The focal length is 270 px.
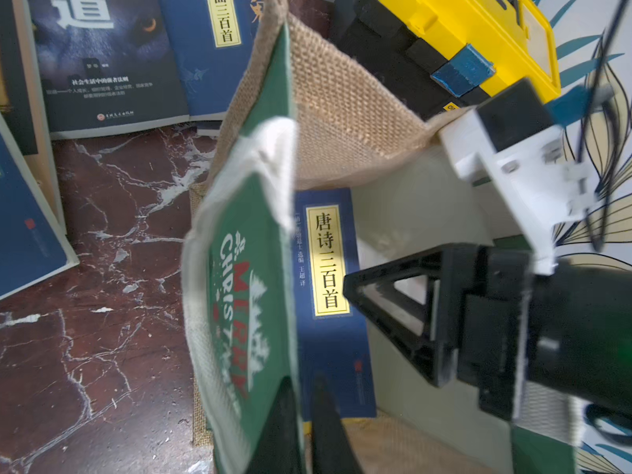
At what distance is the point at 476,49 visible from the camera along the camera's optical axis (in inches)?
14.43

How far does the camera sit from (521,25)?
0.406 m

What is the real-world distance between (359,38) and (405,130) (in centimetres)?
29.6

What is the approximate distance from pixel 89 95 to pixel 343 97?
27.2 centimetres

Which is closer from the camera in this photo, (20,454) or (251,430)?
(251,430)

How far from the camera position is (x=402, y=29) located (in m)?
0.346

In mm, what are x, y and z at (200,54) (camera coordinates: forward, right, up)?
(300, -135, 199)

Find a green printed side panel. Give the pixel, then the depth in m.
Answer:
[251, 286], 0.111 m

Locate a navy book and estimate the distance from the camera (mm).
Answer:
(328,254), 242 mm

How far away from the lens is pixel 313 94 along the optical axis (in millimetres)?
123

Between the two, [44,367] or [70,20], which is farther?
[70,20]

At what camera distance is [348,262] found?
9.65 inches

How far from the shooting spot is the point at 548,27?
453 mm

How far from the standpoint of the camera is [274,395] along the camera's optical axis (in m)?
0.083

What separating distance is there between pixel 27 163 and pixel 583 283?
37.7 cm

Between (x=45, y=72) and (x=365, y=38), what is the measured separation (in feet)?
1.200

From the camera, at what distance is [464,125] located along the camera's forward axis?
0.149 meters

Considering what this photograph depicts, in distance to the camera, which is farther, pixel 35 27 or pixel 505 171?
pixel 35 27

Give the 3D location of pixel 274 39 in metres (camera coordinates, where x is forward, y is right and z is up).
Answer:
(0.100, -0.016, 0.071)
